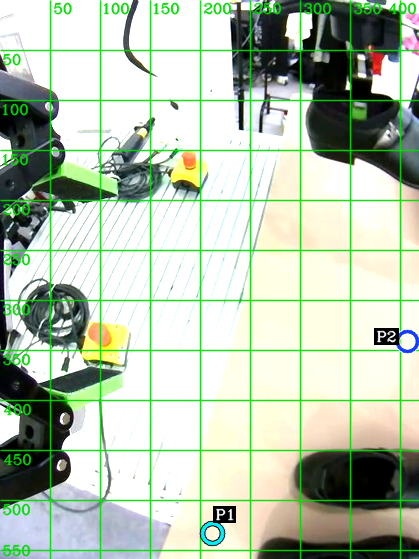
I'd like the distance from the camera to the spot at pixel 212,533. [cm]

33.7cm

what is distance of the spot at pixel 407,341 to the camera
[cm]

44.1cm

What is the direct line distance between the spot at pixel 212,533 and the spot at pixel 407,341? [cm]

41.9cm

